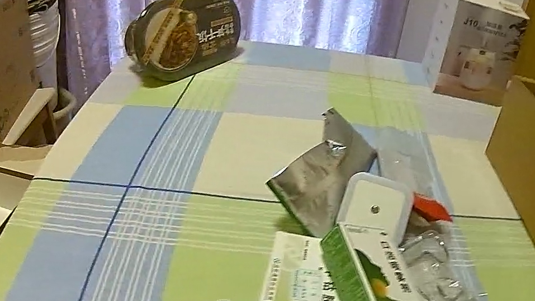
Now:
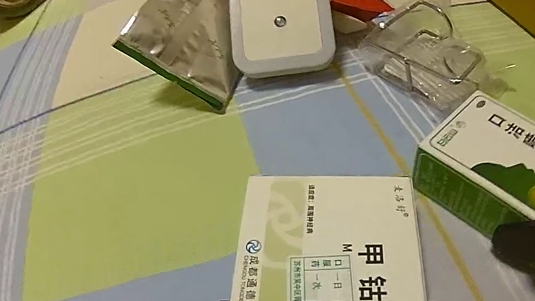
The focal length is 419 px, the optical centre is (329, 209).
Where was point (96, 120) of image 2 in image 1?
[230, 220]
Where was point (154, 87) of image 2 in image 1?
[276, 213]
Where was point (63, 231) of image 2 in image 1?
[195, 292]
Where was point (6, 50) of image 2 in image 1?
[150, 108]
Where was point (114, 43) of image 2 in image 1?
[267, 182]
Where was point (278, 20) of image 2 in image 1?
[374, 208]
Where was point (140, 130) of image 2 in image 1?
[262, 244]
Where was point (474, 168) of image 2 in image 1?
out of view
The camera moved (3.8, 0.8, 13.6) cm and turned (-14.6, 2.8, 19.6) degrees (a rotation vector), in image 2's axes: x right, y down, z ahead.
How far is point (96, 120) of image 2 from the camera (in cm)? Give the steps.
In image 1: (230, 220)
Lens distortion: too large to triangulate
Depth ~ 25.4 cm
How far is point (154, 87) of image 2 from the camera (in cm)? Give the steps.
In image 1: (276, 213)
Lens distortion: too large to triangulate
Depth ~ 27.0 cm
